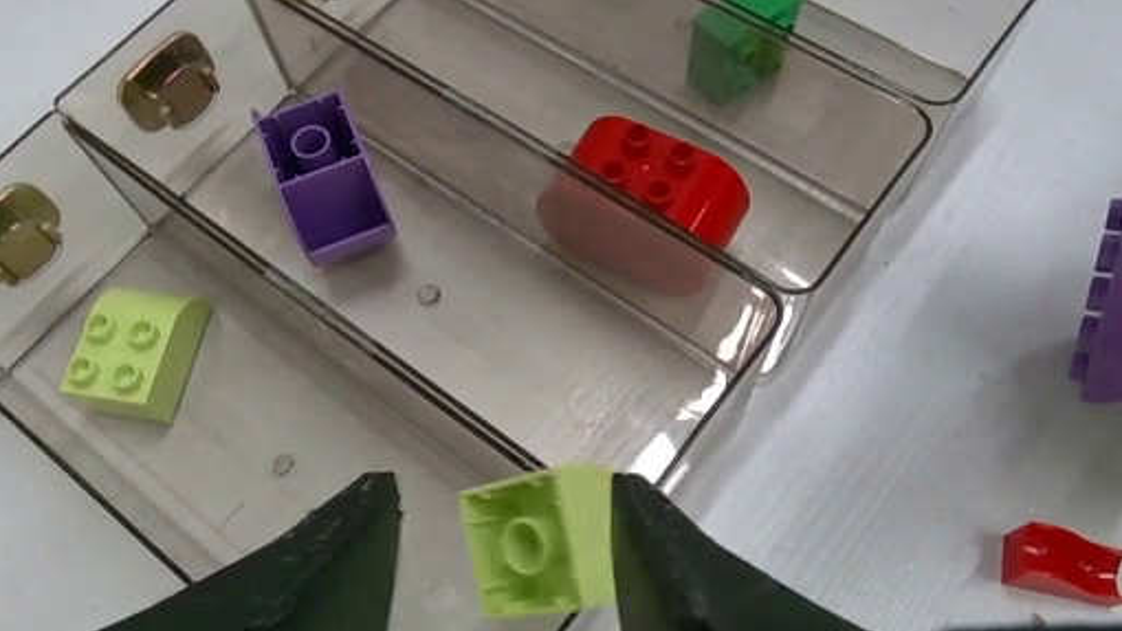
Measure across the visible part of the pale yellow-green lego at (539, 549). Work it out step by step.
Real size: about 3.1 cm
Opposite edges: (533, 474), (545, 612)
Size in the image = sqrt((545 - 533)^2 + (612 - 474)^2) = 139 px
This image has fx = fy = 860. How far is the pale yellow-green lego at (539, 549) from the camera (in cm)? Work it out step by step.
Distance = focal length * real size / size in the image = 860 * 3.1 / 139 = 19.2 cm
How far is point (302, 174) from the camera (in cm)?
29.5
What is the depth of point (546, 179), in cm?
26.8
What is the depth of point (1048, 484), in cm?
27.0
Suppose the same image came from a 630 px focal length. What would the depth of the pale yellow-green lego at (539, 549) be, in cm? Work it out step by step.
Distance = focal length * real size / size in the image = 630 * 3.1 / 139 = 14.1 cm
